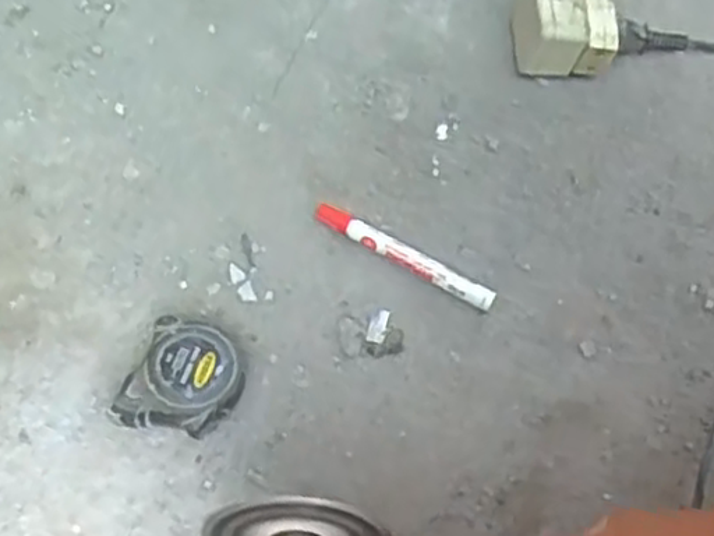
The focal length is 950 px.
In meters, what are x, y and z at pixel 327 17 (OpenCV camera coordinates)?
(-0.025, -0.210, 0.797)

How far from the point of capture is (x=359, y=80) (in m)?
0.785

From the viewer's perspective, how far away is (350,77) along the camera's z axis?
78.7 cm

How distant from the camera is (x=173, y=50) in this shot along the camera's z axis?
79.0 cm

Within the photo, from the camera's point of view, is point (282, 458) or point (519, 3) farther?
point (519, 3)

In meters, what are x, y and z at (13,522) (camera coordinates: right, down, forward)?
(-0.221, 0.163, 0.608)

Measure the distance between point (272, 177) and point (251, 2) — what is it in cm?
17.2

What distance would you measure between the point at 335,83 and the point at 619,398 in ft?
1.101

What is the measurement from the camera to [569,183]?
748mm

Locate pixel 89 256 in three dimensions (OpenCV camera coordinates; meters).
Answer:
(-0.199, -0.009, 0.707)

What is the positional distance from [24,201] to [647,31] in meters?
0.507

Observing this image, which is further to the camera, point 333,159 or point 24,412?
point 333,159

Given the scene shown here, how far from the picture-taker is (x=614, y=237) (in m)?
0.732

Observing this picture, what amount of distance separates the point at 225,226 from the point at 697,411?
0.368m

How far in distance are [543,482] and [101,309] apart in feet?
1.094

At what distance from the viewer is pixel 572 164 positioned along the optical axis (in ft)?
2.473

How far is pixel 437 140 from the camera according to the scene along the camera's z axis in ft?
2.497

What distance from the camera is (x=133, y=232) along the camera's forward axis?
71.9 centimetres

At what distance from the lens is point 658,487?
0.651 meters

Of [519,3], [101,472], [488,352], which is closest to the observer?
[101,472]

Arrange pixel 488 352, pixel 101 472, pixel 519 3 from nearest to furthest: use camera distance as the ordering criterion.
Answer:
1. pixel 101 472
2. pixel 488 352
3. pixel 519 3

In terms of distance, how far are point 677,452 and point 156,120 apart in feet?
1.533
